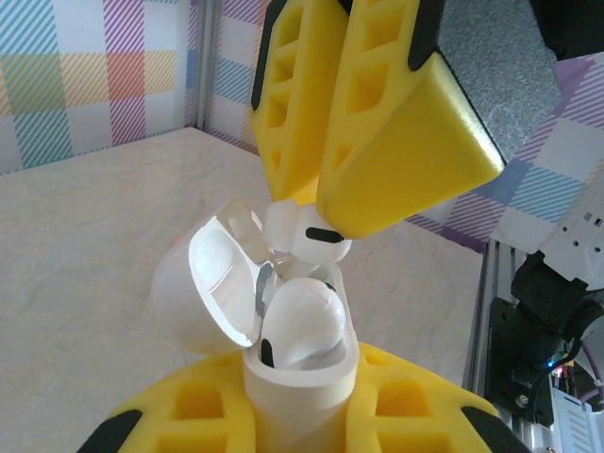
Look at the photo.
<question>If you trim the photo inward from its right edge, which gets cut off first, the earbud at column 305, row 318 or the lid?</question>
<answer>the earbud</answer>
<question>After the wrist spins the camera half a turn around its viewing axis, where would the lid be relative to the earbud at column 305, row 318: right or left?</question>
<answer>right</answer>
